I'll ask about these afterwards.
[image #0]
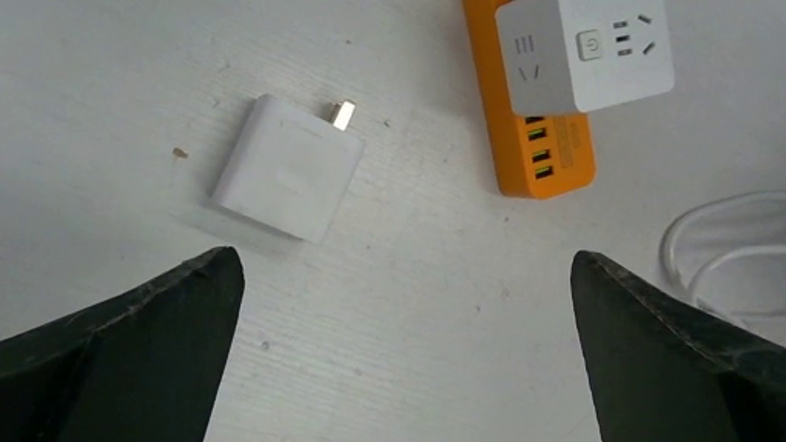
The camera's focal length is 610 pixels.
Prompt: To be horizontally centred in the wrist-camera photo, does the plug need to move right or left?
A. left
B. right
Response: A.

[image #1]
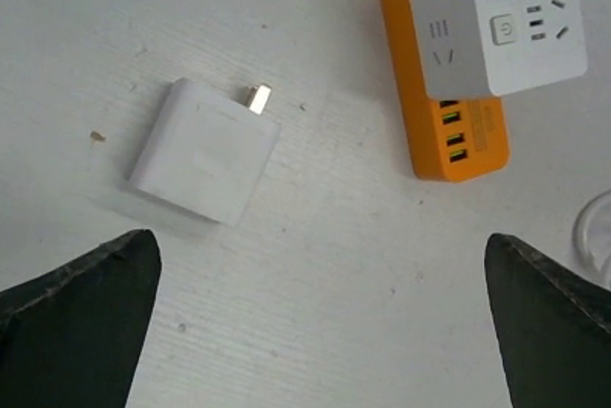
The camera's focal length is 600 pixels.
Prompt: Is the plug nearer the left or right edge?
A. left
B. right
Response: B.

